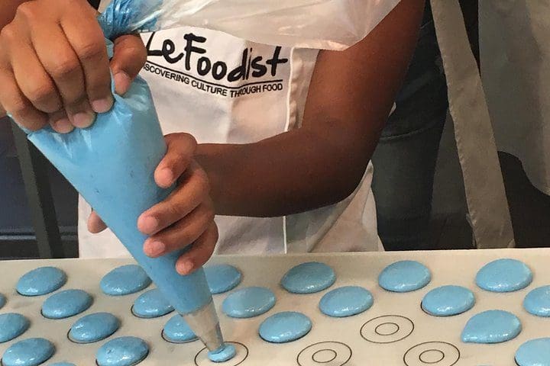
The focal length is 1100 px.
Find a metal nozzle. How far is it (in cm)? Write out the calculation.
Position in the image: (206, 326)
Edges: (198, 309), (218, 348)
Span in the image = sqrt((218 - 198)^2 + (348 - 309)^2) = 44 px
Real span ≈ 3.3 cm
Depth = focal length * real span / span in the image = 1100 * 3.3 / 44 = 82.5 cm
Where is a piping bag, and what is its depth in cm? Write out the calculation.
Position in the image: (131, 192)
Edges: (108, 41), (211, 350)
Span in the image = sqrt((211 - 108)^2 + (350 - 41)^2) = 326 px
Real span ≈ 22.6 cm
Depth = focal length * real span / span in the image = 1100 * 22.6 / 326 = 76.3 cm
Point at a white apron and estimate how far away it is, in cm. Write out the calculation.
Position in the image: (241, 114)
Edges: (163, 32), (328, 249)
Span in the image = sqrt((328 - 163)^2 + (249 - 32)^2) = 273 px
Real span ≈ 26.7 cm
Depth = focal length * real span / span in the image = 1100 * 26.7 / 273 = 107.6 cm
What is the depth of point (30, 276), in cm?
94.2
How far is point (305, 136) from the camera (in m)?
1.046
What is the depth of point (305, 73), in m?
1.077
